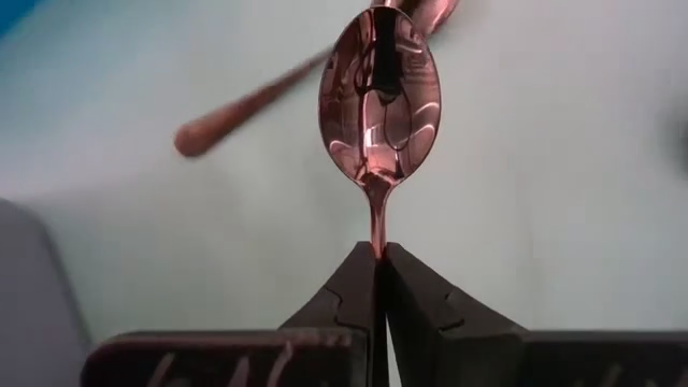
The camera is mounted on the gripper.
Prompt: The point at x=255, y=119 is less than 8 centimetres from camera, true?
A) Yes
B) No
Response: B) No

Prompt: What is the depth value of the point at x=632, y=163?
A) 9.1 centimetres
B) 4.8 centimetres
C) 17.2 centimetres
D) 32.5 centimetres
Response: C) 17.2 centimetres

Prompt: The spoon @ x=378, y=97 closer than the point at x=195, y=44?
A) Yes
B) No
Response: A) Yes

Prompt: Give the 3D distance separating the point at x=255, y=119 and the spoon @ x=378, y=97.
A) 15.3 centimetres
B) 9.7 centimetres
C) 6.2 centimetres
Response: B) 9.7 centimetres

